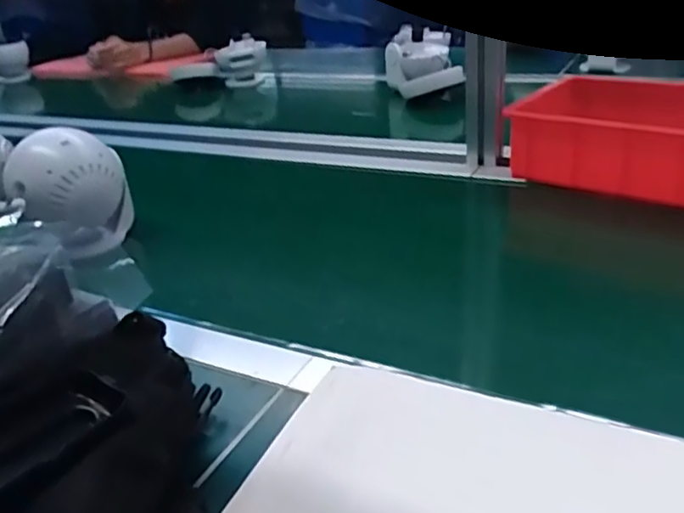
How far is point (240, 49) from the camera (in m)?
1.371
